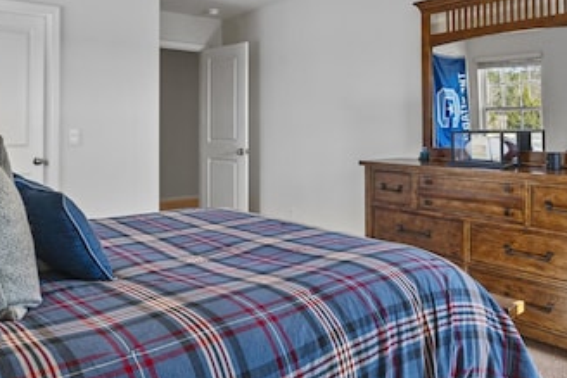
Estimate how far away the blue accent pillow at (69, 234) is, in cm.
134.8
